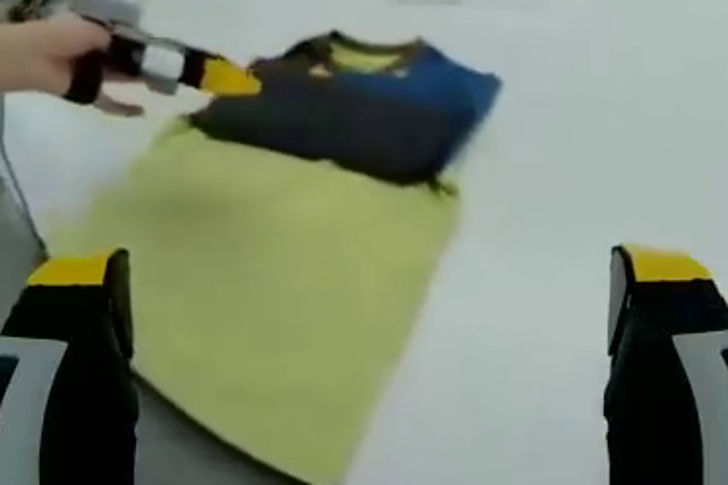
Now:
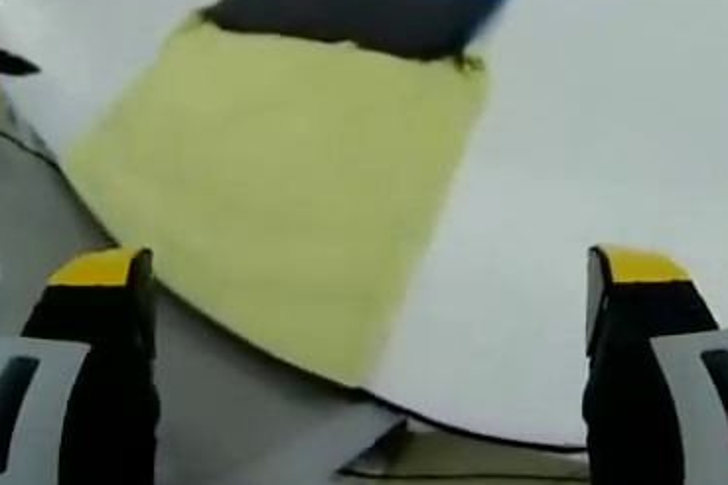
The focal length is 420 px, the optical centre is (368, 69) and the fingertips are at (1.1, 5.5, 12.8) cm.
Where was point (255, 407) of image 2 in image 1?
out of view
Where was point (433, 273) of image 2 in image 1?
[405, 384]
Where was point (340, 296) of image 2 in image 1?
[312, 407]
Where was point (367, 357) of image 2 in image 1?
[339, 461]
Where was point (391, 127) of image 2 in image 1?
[366, 252]
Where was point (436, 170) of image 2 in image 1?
[408, 296]
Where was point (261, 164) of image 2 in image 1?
[240, 280]
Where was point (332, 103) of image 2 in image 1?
[310, 224]
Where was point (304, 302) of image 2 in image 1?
[278, 410]
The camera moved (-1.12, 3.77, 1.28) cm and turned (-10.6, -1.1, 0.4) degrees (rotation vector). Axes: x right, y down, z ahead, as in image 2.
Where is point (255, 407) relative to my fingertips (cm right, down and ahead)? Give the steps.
Same point in image 1: out of view, so can't triangulate
Depth ≈ 16.7 cm
Right of the camera ≈ -6.1 cm
Down from the camera ≈ 18.4 cm
From the fingertips = (right, down, depth) - fingertips = (-6.1, 18.4, 16.7) - (1.1, 5.5, 12.8) = (-7.2, 12.9, 3.9) cm
Between the fingers? no
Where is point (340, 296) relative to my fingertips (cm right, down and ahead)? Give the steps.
Same point in image 1: (312, 407)
Lens distortion: too large to triangulate
Depth ≈ 20.9 cm
Right of the camera ≈ -1.6 cm
Down from the camera ≈ 12.7 cm
From the fingertips = (right, down, depth) - fingertips = (-1.6, 12.7, 20.9) - (1.1, 5.5, 12.8) = (-2.7, 7.2, 8.1) cm
Between the fingers? no
